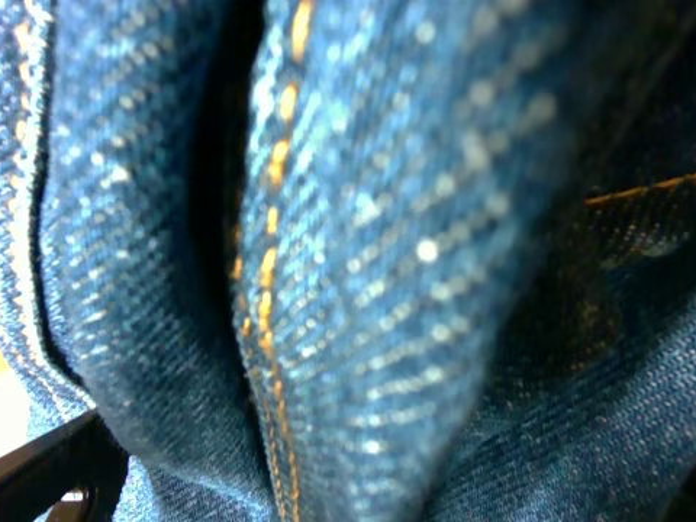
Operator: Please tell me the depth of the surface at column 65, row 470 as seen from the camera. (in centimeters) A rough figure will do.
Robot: The surface at column 65, row 470 appears at a camera distance of 7 centimeters.
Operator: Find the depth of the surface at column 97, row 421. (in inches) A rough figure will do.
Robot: The camera sees the surface at column 97, row 421 at a depth of 3 inches.
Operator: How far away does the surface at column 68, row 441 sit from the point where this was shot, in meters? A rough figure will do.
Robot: From the viewpoint of this photo, the surface at column 68, row 441 is 0.08 meters away.
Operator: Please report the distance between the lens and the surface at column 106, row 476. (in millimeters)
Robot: The surface at column 106, row 476 lies at roughly 87 millimeters from the camera.
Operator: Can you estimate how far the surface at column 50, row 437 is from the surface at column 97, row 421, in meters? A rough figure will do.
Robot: From the surface at column 97, row 421 to the surface at column 50, row 437 it is 0.01 meters.
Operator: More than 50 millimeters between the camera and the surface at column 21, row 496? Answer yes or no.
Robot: Yes
